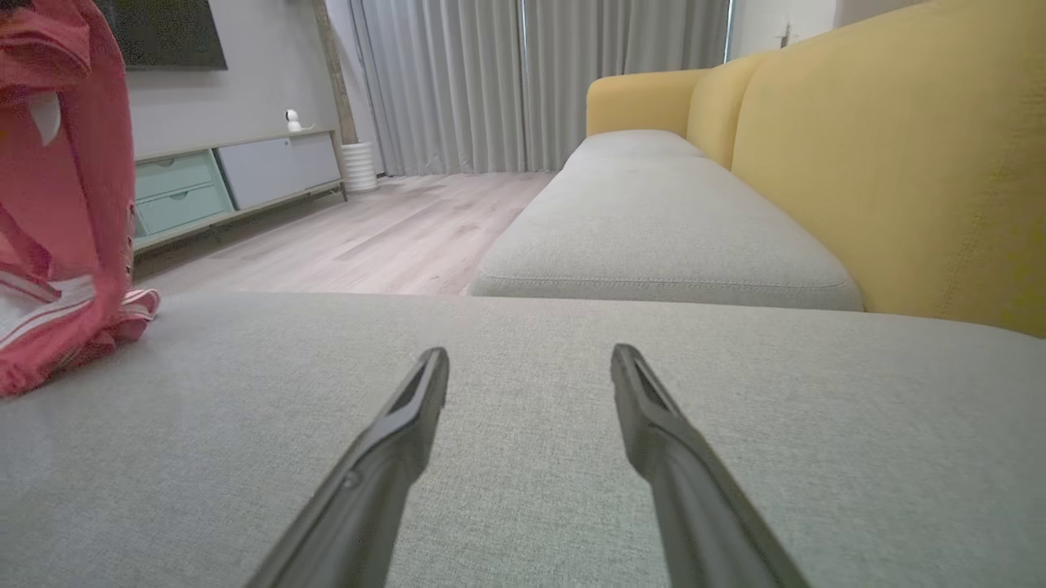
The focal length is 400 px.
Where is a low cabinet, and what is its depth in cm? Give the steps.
Location: (213, 180)
Endpoints: (220, 145), (242, 215)
Size in the image = sqrt((242 - 220)^2 + (215 - 145)^2) = 73 px
Physical size ≈ 35.0 cm
Depth = focal length * physical size / size in the image = 400 * 35.0 / 73 = 191.8 cm
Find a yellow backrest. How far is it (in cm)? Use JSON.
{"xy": [899, 155], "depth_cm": 48.7}
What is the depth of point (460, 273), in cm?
151.1
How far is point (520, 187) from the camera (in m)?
2.96
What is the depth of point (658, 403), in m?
0.09
